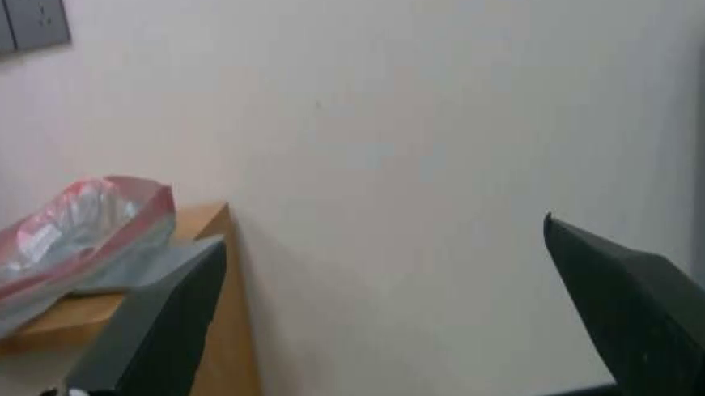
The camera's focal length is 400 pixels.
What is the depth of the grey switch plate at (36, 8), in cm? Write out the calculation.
Real span ~ 9.0 cm
Edge pixels: (8, 15), (61, 2)
Apparent span = sqrt((61 - 8)**2 + (15 - 2)**2) = 55 px
Distance from the camera = focal length * real span / apparent span = 400 * 9.0 / 55 = 65.5 cm
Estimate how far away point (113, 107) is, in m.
0.68
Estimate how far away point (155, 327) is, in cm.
8.4
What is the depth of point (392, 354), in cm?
77.5
